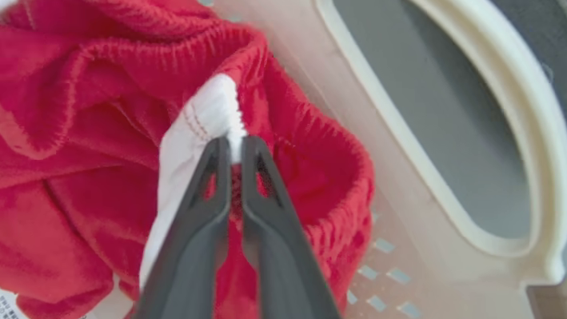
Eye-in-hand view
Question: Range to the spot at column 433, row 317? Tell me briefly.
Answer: About 140 millimeters.

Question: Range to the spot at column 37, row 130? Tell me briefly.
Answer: About 110 millimeters.

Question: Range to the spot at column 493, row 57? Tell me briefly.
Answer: About 98 millimeters.

